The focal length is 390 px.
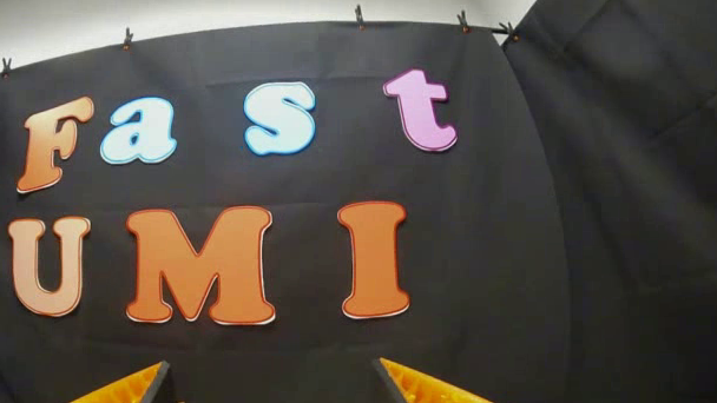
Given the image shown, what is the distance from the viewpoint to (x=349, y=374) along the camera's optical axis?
756mm

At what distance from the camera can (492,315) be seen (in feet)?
2.751

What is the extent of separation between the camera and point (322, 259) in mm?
829

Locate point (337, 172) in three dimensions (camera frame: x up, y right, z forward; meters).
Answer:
(0.078, -0.047, 0.908)

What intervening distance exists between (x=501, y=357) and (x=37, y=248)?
4.035 feet

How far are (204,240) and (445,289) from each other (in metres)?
0.557

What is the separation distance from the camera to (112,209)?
817 mm

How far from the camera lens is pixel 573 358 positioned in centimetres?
79.8

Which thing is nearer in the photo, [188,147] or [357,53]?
[188,147]

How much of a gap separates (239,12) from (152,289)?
1.552 metres

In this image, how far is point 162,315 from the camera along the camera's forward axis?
2.404ft

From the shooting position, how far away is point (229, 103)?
3.142 ft

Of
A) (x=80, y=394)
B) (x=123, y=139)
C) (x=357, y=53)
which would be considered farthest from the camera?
(x=357, y=53)

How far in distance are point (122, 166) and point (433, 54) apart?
3.224 ft

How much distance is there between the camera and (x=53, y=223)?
789 mm

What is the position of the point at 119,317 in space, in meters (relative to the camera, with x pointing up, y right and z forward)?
(-0.313, -0.535, 0.727)

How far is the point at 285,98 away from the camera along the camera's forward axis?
38.39 inches

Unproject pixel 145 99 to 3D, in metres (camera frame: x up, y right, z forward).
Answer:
(0.344, -0.592, 0.947)

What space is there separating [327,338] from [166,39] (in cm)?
114.7

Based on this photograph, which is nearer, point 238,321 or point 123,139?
point 238,321

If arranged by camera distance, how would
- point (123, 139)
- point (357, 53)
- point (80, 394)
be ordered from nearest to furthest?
point (80, 394)
point (123, 139)
point (357, 53)

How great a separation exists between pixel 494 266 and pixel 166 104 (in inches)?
38.71
